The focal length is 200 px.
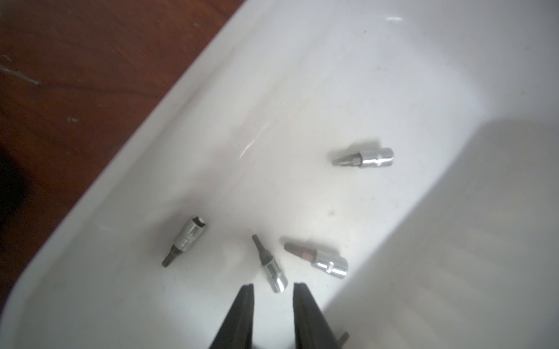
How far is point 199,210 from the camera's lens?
0.399 feet

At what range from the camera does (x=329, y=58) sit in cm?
11.7

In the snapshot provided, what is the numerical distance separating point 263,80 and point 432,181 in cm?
12.2

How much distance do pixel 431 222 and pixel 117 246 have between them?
0.639 ft

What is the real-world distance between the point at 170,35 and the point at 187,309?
0.521ft

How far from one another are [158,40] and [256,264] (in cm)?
14.1

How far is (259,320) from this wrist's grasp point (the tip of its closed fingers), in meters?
0.050

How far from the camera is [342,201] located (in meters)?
0.125

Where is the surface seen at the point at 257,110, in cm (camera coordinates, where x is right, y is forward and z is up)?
(-1.1, 11.9, 4.0)

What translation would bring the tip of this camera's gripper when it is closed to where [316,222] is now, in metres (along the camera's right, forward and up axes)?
(0.026, 0.031, 0.025)

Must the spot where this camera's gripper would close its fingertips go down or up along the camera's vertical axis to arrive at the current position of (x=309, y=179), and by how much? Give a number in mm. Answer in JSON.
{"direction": "up", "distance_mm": 50}

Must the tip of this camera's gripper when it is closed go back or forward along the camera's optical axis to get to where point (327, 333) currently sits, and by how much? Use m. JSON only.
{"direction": "back", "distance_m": 0.032}

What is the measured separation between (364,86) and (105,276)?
19.4cm

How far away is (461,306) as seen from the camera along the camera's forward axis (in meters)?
0.098

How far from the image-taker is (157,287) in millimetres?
124

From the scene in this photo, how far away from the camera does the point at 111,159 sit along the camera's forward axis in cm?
11.9

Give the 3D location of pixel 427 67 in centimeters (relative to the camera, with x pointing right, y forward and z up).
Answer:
(9.3, 11.9, 6.5)

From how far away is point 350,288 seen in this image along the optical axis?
0.416 ft

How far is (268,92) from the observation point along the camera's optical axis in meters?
0.118

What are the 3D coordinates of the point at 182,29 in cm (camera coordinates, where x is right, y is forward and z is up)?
(-5.5, 11.6, 8.3)

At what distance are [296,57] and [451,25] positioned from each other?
0.095 meters

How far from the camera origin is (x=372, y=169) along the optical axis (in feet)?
0.407
